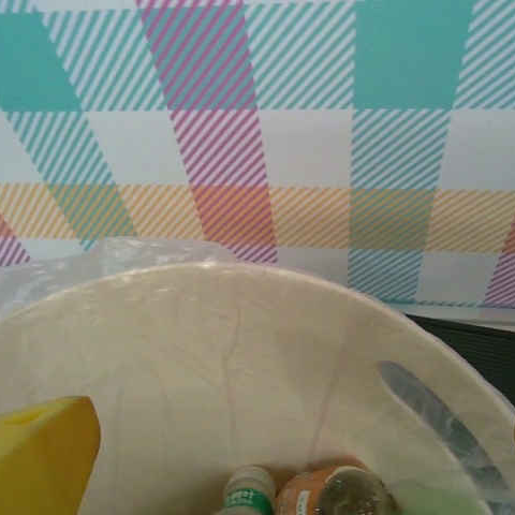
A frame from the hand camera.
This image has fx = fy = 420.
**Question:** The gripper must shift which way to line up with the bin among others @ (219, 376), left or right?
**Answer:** left

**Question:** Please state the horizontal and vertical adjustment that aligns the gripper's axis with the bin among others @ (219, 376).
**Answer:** 5.0 cm to the left, 10.2 cm down

